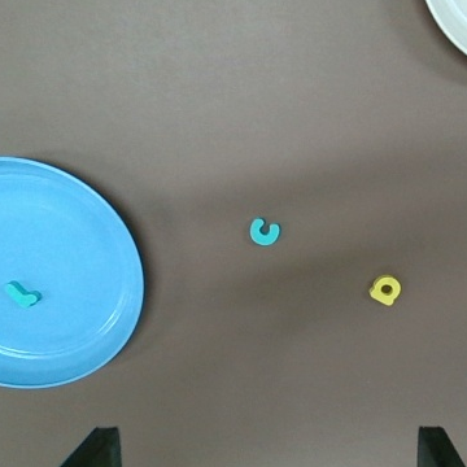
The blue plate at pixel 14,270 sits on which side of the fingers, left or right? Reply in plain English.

Aligning the TCP with the blue plate at pixel 14,270 requires a shift to the left.

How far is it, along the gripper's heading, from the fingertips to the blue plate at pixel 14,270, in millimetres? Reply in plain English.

The gripper's remaining advance to be level with the blue plate at pixel 14,270 is 256 millimetres.

